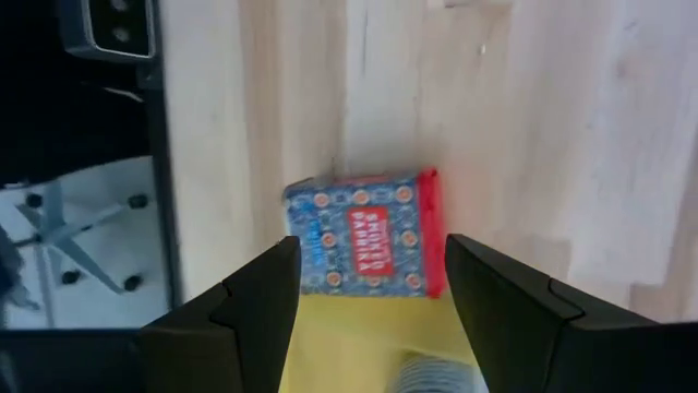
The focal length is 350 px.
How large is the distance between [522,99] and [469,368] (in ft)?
0.449

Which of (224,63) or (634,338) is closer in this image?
(634,338)

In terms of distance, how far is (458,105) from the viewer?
0.199 m

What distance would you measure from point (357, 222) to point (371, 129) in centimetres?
6.5

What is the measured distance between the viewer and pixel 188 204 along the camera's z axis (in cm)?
27.6

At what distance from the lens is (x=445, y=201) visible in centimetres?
21.1

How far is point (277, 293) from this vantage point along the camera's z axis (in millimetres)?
79

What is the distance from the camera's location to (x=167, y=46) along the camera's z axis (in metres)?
0.254

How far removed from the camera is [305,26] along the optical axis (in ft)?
0.717

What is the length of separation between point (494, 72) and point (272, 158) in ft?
0.482

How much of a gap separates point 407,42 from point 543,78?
2.94 inches

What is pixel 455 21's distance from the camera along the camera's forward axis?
19.1cm

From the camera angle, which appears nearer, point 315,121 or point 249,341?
point 249,341

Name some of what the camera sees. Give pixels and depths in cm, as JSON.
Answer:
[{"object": "red-and-blue patterned tin", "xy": [365, 250], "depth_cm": 18.3}]

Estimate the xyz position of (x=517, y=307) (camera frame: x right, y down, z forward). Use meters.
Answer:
(0.037, 0.024, 0.076)

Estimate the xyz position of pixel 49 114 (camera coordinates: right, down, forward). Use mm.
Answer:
(-254, -69, 300)

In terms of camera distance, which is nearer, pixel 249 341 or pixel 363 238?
pixel 249 341

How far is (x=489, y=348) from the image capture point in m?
0.089
